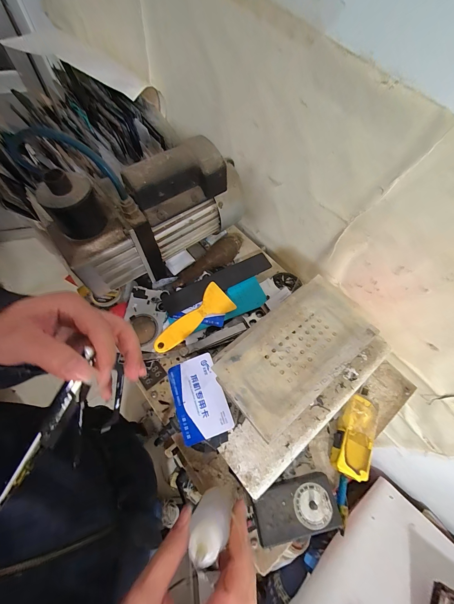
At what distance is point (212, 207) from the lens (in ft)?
1.267

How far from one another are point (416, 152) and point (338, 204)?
11.7 cm

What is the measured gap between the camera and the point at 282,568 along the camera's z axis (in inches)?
28.29

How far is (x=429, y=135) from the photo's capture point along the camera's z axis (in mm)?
259

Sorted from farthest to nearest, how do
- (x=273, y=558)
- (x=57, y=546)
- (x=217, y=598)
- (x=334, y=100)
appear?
1. (x=334, y=100)
2. (x=273, y=558)
3. (x=57, y=546)
4. (x=217, y=598)

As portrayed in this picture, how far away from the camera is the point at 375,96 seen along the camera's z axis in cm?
28.0

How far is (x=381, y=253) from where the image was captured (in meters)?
0.372

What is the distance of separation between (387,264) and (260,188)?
268 millimetres

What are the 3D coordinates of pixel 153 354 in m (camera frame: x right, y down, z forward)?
(-0.109, 0.078, 0.385)

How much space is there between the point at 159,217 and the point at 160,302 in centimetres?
13.5

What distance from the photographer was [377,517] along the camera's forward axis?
0.676 metres

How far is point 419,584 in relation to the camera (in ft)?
1.902

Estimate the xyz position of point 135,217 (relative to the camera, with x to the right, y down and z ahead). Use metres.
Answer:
(-0.110, -0.102, 0.314)

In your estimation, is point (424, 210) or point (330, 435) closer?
point (424, 210)

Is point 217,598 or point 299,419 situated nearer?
point 217,598

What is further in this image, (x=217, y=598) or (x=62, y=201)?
(x=62, y=201)

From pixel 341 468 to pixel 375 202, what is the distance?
33.2cm

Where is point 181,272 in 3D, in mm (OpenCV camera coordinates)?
(-78, -50, 439)

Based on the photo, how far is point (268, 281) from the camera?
0.442 m

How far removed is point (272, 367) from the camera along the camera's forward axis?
0.254 meters

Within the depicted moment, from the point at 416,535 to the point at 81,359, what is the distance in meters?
0.891

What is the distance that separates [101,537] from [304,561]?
0.675 metres

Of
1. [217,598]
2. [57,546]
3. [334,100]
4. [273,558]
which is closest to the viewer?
[217,598]
